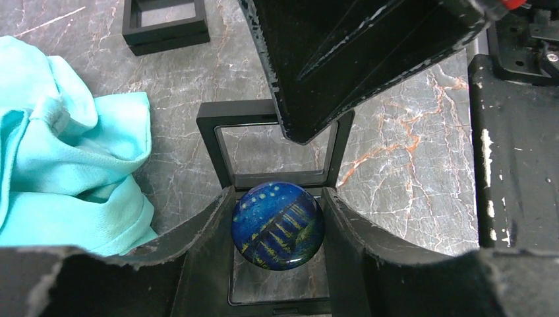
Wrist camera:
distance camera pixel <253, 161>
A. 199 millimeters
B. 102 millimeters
A.
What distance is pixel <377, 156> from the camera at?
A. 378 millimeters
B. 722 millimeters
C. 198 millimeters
C.
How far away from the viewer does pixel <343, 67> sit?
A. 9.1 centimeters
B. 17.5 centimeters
A.
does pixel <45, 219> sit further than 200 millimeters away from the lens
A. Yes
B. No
B.
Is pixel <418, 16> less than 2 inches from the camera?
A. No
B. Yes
A.
